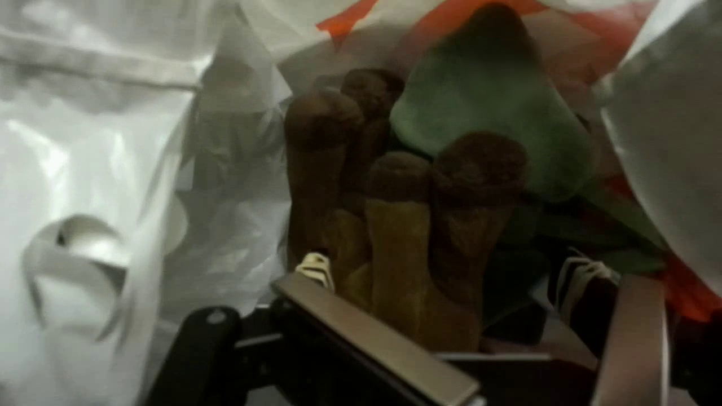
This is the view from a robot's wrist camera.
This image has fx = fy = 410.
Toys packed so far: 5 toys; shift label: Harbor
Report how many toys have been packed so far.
5 toys
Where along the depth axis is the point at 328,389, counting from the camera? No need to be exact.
95 millimetres
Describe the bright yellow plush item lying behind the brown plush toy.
The plush item behind the brown toy is green, not bright yellow.
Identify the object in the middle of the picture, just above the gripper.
It is a brown and tan plush toy with several stubby, rounded parts.
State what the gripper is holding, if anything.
Nothing, its jaws are open.
